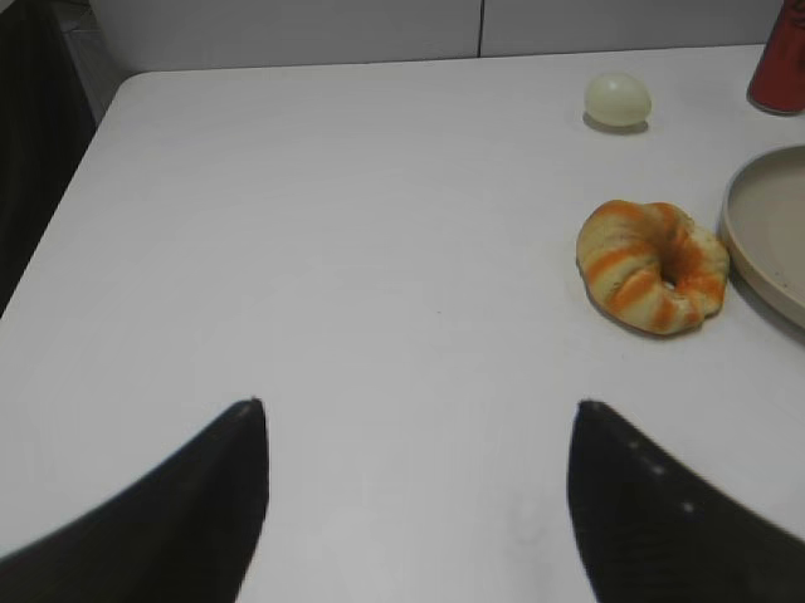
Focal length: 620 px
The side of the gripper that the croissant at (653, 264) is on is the right.
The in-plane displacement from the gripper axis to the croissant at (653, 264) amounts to 6.6 inches to the right and 2.5 inches down.
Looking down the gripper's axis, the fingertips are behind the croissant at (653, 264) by 12.0 inches.
